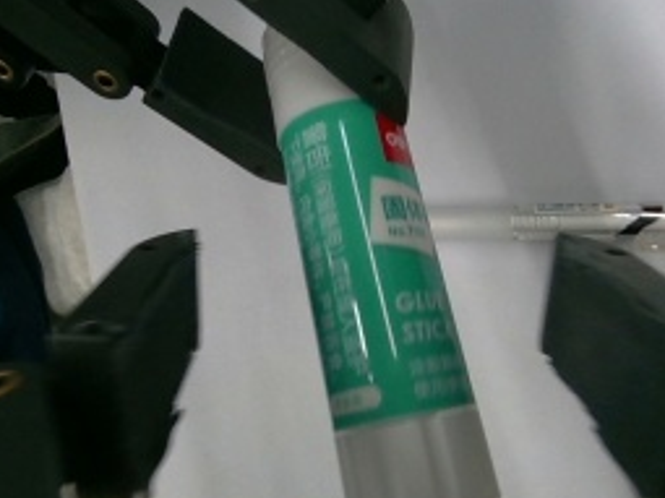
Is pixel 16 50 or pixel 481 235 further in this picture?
pixel 481 235

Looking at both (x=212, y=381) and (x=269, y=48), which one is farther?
(x=212, y=381)

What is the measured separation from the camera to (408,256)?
79 mm

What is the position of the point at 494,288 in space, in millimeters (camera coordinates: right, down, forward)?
(54, 13, 193)

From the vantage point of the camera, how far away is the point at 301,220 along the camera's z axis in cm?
8.4

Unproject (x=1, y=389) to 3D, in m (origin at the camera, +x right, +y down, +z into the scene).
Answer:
(-0.044, 0.019, 0.075)

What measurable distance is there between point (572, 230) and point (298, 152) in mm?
128

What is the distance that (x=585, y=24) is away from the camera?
191 millimetres

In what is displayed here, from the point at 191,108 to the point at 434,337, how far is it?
0.052 m

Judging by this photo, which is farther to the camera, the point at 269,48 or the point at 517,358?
the point at 517,358

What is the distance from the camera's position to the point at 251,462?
0.713 feet

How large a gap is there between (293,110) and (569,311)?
0.065m

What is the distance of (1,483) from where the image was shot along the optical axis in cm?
6.2

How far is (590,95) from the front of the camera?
188 millimetres

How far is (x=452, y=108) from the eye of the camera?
20.4 cm

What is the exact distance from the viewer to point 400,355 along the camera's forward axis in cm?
7.4

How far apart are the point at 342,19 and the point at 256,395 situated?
0.171 metres

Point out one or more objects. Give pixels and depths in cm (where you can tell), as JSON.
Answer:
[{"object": "clear pen", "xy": [661, 222]}, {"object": "glue stick", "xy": [376, 290], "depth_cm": 7.6}]
